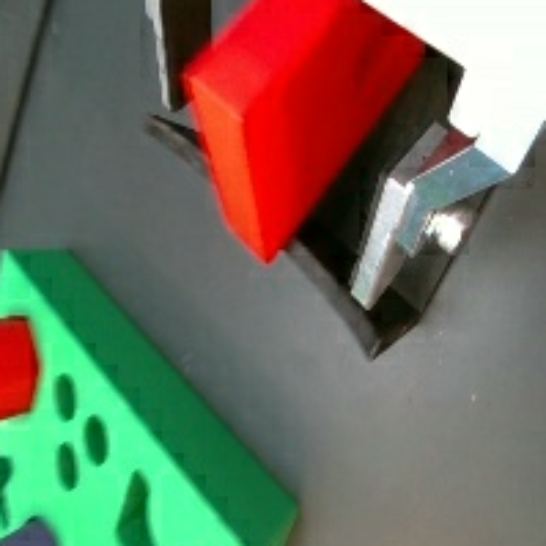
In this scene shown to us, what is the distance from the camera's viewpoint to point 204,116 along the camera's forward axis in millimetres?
126

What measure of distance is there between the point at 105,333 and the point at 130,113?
11.5 cm

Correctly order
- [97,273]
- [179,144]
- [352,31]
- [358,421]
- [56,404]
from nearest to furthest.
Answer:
[352,31], [179,144], [358,421], [56,404], [97,273]

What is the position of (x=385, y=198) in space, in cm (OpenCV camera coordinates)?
(2.8, -1.4, 11.1)

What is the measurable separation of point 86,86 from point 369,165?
8.83 inches

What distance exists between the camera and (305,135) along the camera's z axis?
14.0cm

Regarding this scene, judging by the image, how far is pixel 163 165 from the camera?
277 mm

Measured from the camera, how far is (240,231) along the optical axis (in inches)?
6.47

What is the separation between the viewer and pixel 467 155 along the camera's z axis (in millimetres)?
93

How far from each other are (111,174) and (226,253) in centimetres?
10.9

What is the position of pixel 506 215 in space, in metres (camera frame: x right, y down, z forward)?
(0.098, -0.018, 0.187)

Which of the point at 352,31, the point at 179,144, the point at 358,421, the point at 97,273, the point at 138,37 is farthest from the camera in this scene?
the point at 97,273

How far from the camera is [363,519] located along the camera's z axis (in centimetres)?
21.9

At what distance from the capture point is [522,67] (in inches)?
2.53

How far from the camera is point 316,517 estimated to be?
231 millimetres

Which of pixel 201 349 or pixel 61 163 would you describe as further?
pixel 61 163

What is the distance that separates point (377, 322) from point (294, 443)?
0.343 feet

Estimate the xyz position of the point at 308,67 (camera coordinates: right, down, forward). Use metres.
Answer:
(0.010, -0.044, 0.123)

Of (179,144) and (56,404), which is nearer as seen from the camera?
(179,144)

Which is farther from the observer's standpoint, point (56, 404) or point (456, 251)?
point (56, 404)

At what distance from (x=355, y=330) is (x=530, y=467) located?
0.321 ft

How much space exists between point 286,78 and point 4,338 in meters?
0.227

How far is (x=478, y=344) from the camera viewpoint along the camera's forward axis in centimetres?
19.3
